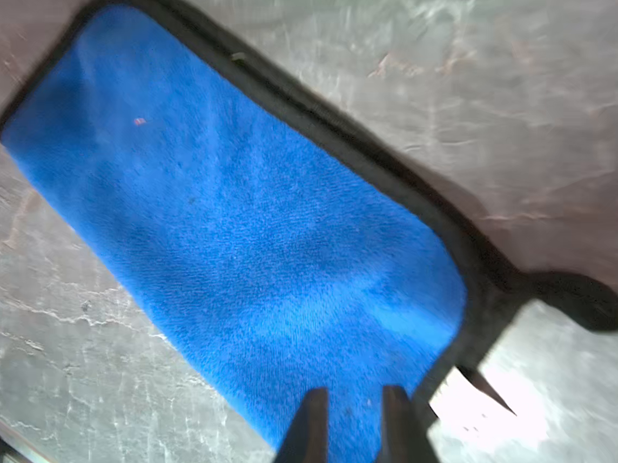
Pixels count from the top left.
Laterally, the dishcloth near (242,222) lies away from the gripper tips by 6.1 cm left.
